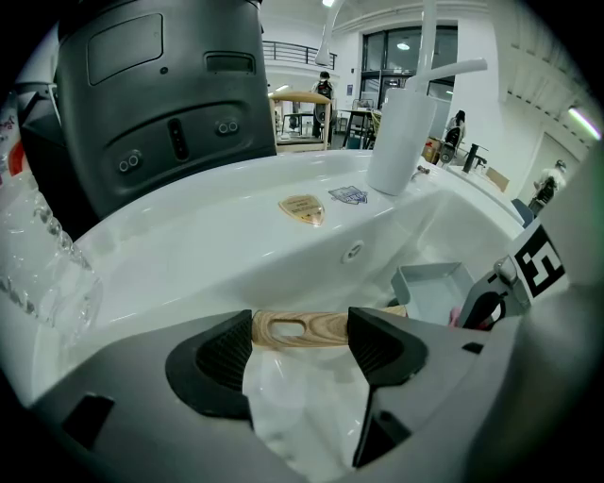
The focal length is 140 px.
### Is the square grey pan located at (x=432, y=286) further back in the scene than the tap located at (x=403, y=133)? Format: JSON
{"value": true}

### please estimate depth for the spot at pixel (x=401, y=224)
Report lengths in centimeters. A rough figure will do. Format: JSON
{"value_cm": 16}

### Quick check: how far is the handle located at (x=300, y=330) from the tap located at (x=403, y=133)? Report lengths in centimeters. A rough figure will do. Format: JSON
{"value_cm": 20}

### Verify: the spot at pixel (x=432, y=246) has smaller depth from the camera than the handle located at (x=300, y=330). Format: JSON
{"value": false}

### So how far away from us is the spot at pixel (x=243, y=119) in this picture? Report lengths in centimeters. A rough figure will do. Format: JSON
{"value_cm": 28}

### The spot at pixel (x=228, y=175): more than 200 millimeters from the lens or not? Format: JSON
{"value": false}

